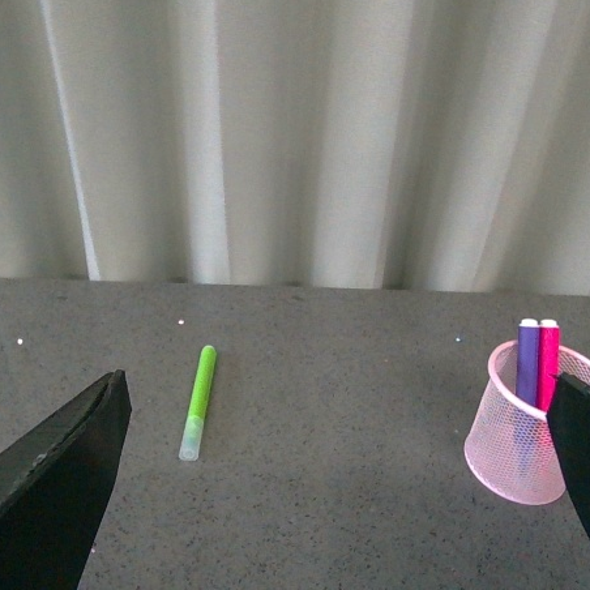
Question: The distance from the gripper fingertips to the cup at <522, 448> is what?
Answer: approx. 329 mm

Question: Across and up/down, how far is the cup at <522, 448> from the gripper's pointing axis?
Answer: 161 mm right; 219 mm down

